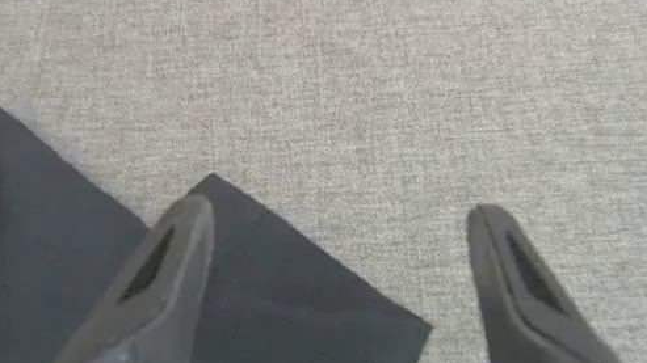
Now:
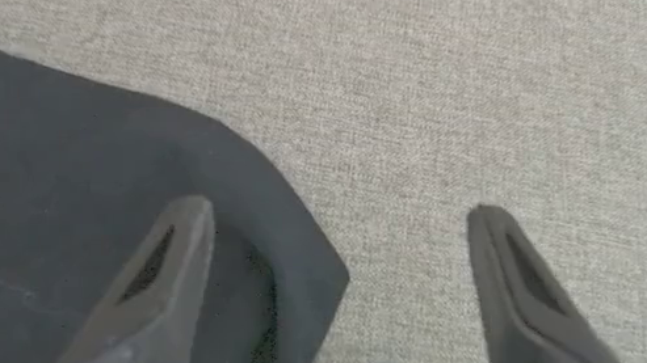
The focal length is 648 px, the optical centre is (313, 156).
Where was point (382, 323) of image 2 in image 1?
[223, 139]
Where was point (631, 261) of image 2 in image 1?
[449, 41]
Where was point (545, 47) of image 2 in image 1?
out of view
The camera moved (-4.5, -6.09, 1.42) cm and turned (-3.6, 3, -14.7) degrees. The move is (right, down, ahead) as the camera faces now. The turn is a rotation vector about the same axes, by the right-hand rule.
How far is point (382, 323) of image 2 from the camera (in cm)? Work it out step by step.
Same point in image 1: (223, 139)
Lens distortion: small
Corrected for the turn = (223, 139) rotated by (3.6, -3, 14.7) degrees = (201, 71)
Disparity in y = 71 - 323 = -252 px
Pixels from centre = 71 - 156 = -85 px
Depth = (focal length · move down - pixels from centre · move ahead) / disparity = (648 · (-6.09) - (-85) · 1.42) / (-252) = (-3946.32 - (-120.7)) / (-252) = -3825.62 / (-252) = 15.2 cm
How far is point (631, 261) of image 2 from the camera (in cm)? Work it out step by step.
Same point in image 1: (449, 41)
Lens distortion: small
Corrected for the turn = (449, 41) rotated by (3.6, -3, 14.7) degrees = (445, 35)
Disparity in y = 35 - 261 = -226 px
Pixels from centre = 35 - 156 = -121 px
Depth = (focal length · move down - pixels from centre · move ahead) / disparity = (648 · (-6.09) - (-121) · 1.42) / (-226) = (-3946.32 - (-171.82)) / (-226) = -3774.5 / (-226) = 16.7 cm
